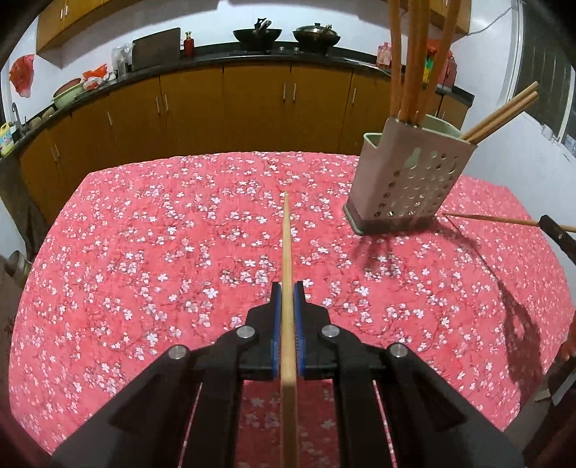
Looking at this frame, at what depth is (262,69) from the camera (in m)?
0.974

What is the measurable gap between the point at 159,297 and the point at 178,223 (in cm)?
9.9

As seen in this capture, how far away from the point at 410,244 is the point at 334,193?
0.417 feet

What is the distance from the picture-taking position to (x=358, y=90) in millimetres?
1126

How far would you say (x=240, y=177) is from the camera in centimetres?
31.6

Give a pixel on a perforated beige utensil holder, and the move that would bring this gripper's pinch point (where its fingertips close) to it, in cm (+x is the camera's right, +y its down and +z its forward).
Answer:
[406, 180], offset (12.5, -9.1, 7.1)

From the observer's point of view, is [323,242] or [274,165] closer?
[323,242]

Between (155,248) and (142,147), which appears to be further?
(142,147)

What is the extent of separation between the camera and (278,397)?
137 millimetres

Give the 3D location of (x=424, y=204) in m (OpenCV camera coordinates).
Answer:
(0.172, -0.038, 0.238)

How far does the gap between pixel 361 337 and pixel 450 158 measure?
207mm

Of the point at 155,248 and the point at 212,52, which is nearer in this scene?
the point at 155,248

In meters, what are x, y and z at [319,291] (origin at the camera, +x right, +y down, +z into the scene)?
(0.030, 0.054, 0.205)

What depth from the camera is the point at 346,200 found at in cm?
29.9

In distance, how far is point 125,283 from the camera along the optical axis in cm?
18.7

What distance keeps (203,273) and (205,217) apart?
0.079m

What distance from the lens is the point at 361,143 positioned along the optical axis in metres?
1.441

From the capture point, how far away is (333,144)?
1.433 meters

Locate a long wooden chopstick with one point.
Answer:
(287, 252)
